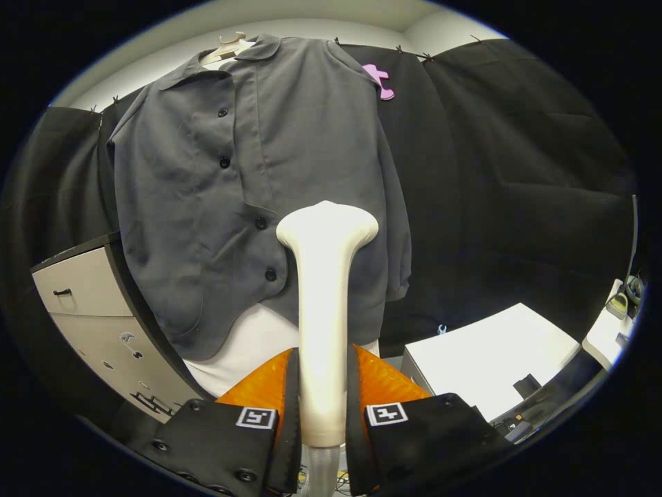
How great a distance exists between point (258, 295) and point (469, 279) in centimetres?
113.4

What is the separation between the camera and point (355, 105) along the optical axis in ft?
0.82

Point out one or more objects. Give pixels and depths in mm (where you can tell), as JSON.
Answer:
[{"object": "cabinet", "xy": [81, 304]}, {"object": "shirt", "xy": [247, 193], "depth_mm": 274}, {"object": "steamer", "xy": [325, 304], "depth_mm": 140}, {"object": "hanger", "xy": [226, 47]}, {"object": "clear tube", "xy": [322, 469]}, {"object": "white table", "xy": [495, 358], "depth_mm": 402}]

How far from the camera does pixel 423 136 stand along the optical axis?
897 millimetres

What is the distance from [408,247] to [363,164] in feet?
0.62

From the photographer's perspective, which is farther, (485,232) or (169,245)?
(485,232)

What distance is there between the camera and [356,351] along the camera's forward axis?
128mm

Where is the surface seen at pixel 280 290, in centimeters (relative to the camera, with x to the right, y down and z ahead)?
(-7.1, 6.7, 30.4)

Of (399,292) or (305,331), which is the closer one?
(305,331)

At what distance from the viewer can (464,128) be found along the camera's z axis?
82.5 cm

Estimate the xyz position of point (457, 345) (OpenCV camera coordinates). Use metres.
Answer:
(0.346, 0.294, 0.486)

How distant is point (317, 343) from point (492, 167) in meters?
1.14

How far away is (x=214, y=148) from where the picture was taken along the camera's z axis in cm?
25.6

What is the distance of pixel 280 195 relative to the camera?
0.28m

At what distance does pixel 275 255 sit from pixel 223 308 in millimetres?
126

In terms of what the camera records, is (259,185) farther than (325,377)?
Yes

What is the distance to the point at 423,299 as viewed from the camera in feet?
3.85

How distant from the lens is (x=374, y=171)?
267 millimetres
